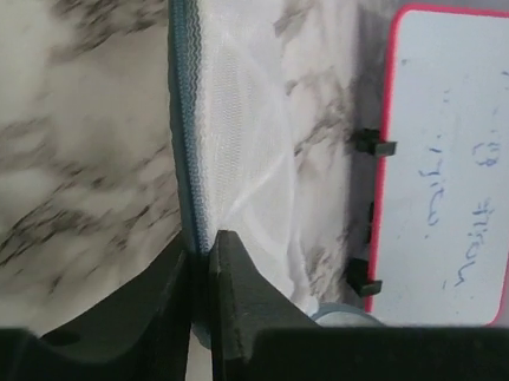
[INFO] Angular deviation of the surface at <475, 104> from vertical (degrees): 61
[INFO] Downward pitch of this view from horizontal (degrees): 23
